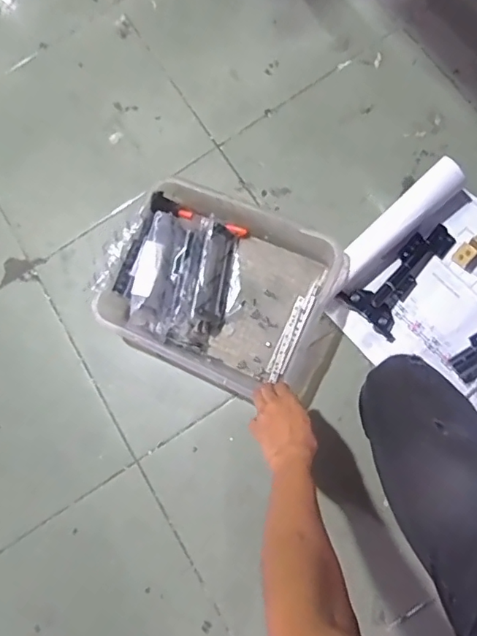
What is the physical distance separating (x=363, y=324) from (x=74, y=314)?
489 millimetres

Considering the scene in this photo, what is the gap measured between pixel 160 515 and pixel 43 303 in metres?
0.410

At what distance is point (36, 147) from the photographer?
3.136ft

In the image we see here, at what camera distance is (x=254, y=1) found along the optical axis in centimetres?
94.1

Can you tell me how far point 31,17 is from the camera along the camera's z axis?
1.007m

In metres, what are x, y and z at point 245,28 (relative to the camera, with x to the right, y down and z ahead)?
(0.016, -0.537, 0.940)

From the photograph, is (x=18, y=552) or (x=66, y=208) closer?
(x=18, y=552)

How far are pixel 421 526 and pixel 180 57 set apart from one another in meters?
0.884

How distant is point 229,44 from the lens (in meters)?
0.944

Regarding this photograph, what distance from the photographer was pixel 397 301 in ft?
2.579

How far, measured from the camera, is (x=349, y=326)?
2.599 ft

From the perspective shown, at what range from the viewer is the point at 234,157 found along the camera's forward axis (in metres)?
0.900

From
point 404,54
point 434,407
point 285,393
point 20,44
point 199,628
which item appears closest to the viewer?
point 434,407

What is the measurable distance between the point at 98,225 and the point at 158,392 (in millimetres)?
319

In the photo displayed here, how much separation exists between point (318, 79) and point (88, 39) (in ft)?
1.476

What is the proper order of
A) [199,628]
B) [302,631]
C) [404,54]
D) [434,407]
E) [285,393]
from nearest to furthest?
[302,631] < [434,407] < [285,393] < [199,628] < [404,54]

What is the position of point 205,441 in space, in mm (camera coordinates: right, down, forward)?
(-49, 195, 800)

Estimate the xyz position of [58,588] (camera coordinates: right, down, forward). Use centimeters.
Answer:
(-27.3, 41.3, 79.1)

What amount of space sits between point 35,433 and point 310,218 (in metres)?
0.581

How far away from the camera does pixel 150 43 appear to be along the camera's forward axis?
970mm

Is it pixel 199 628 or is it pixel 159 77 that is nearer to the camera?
pixel 199 628

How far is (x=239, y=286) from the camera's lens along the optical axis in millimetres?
849

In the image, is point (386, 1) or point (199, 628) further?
point (386, 1)
